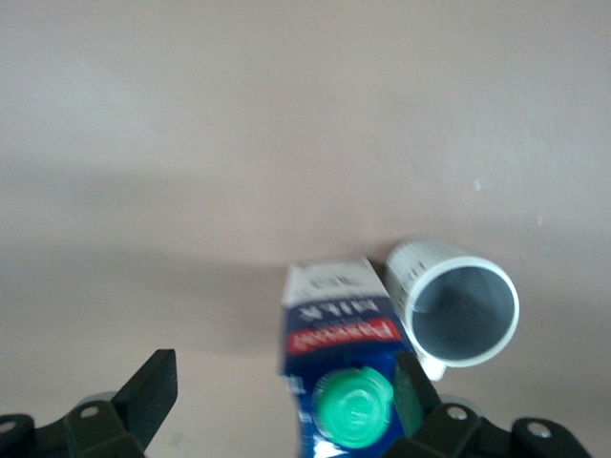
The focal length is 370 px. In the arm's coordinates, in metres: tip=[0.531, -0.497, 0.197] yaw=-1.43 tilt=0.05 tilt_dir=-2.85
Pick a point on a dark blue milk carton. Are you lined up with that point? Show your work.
Dark blue milk carton: at (336, 336)
Spot straight below the gripper: (293, 292)
Error right in the picture ≈ 0.027 m
Error up in the picture ≈ -0.007 m
Picture right, in the arm's axes = (cos(yaw), sin(yaw)) = (cos(-1.43), sin(-1.43)) = (0.140, -0.990)
Picture up, in the arm's axes = (-sin(yaw), cos(yaw)) = (0.990, 0.140)
Move = error right × picture right + error up × picture up = 0.027 × (0.140, -0.990) + (-0.007) × (0.990, 0.140) = (-0.003, -0.028) m
Target = tip + move = (0.531, -0.497) + (-0.003, -0.028) = (0.528, -0.525) m
Length of the move = √((-0.003)² + (-0.028)²) = 0.028 m
Lined up (within 0.02 m)? 0.028 ≥ 0.02, so no
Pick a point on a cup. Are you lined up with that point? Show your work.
Cup: at (456, 301)
Spot straight below the gripper: (293, 292)
Error right in the picture ≈ 0.146 m
Error up in the picture ≈ -0.026 m
Picture right, in the arm's axes = (cos(yaw), sin(yaw)) = (cos(-1.43), sin(-1.43)) = (0.140, -0.990)
Picture up, in the arm's axes = (-sin(yaw), cos(yaw)) = (0.990, 0.140)
Move = error right × picture right + error up × picture up = 0.146 × (0.140, -0.990) + (-0.026) × (0.990, 0.140) = (-0.005, -0.148) m
Target = tip + move = (0.531, -0.497) + (-0.005, -0.148) = (0.526, -0.645) m
Length of the move = √((-0.005)² + (-0.148)²) = 0.148 m
Lined up (within 0.02 m)? 0.148 ≥ 0.02, so no
